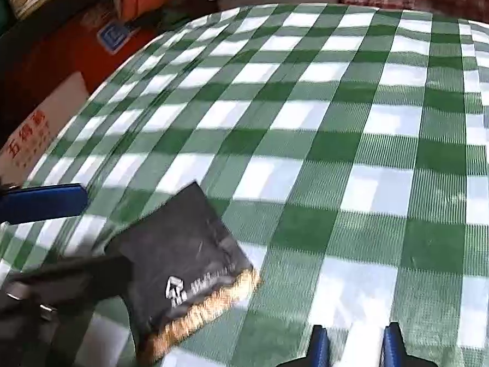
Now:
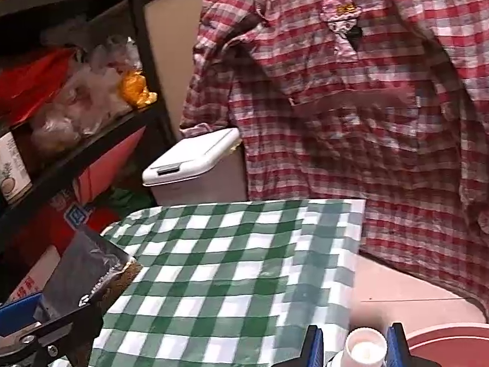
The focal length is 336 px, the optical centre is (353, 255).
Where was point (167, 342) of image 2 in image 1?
[257, 170]
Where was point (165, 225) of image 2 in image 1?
[247, 24]
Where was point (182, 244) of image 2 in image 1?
[276, 41]
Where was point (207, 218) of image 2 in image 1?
[315, 16]
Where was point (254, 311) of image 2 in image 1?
[434, 131]
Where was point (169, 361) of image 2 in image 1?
[262, 206]
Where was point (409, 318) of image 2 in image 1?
out of view
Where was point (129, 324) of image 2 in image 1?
[181, 144]
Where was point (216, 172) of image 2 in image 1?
out of view
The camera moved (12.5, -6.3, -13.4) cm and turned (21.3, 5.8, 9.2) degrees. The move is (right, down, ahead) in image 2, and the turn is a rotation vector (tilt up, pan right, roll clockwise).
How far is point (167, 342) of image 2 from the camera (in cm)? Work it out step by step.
Same point in image 1: (257, 170)
Lens distortion: too large to triangulate
Estimated depth ≈ 31.1 cm
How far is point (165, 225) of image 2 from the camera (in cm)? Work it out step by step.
Same point in image 1: (247, 24)
Lens distortion: too large to triangulate
Estimated depth ≈ 49.0 cm
